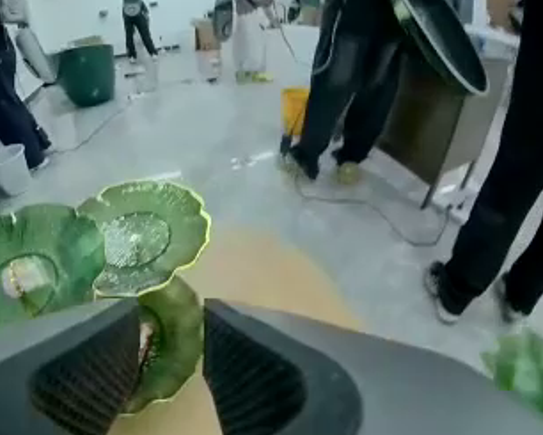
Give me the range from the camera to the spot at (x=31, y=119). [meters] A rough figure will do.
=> The depth is 1.2 m.
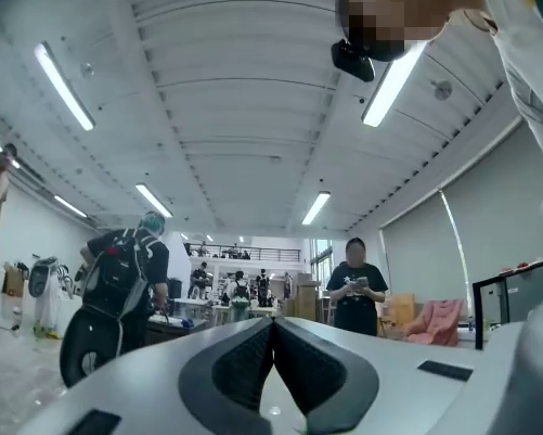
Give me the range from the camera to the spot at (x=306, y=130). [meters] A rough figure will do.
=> The depth is 1.9 m.
